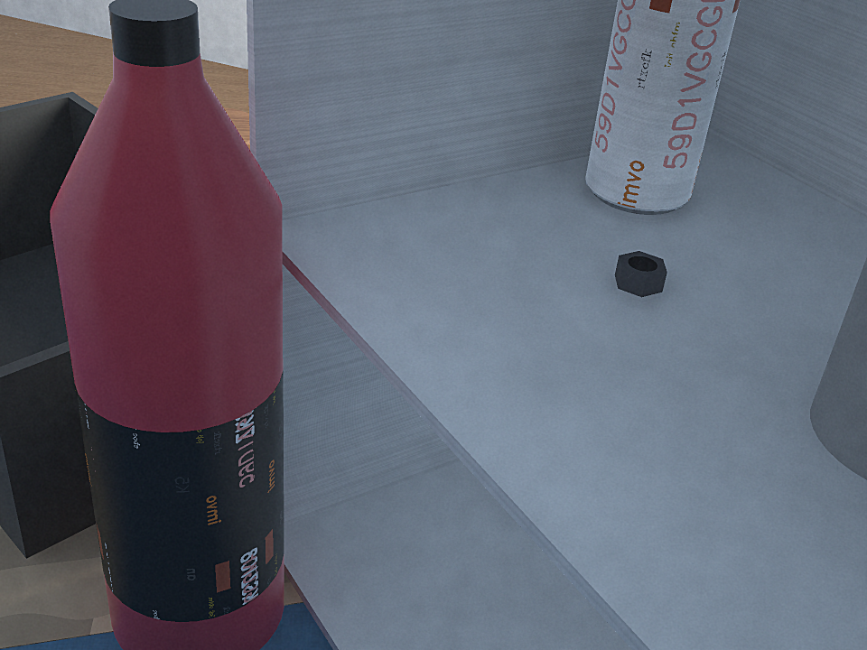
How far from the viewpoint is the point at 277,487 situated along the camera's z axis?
46.4 cm

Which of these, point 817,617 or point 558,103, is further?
point 558,103

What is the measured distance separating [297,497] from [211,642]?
0.103 meters

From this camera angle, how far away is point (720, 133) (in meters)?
0.575

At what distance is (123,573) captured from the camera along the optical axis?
0.457m

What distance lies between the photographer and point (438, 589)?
537 mm

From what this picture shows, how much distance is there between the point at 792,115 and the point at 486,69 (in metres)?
0.174

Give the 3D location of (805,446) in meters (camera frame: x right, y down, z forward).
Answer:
(0.130, 0.043, 0.352)

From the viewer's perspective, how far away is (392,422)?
569mm

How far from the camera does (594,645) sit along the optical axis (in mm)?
514

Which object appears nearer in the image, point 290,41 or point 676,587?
point 676,587

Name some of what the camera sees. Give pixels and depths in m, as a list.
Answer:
- bottle [176, 346]: 0.378 m

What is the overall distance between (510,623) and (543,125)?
258 millimetres

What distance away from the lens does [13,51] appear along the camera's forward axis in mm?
3468

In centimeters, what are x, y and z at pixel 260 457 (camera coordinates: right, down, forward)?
(-7.5, 5.7, 43.5)

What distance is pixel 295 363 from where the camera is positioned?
19.91 inches

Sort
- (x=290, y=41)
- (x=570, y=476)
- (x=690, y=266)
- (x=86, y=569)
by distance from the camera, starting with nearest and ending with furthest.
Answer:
(x=570, y=476) → (x=290, y=41) → (x=690, y=266) → (x=86, y=569)

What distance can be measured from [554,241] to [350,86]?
115 millimetres
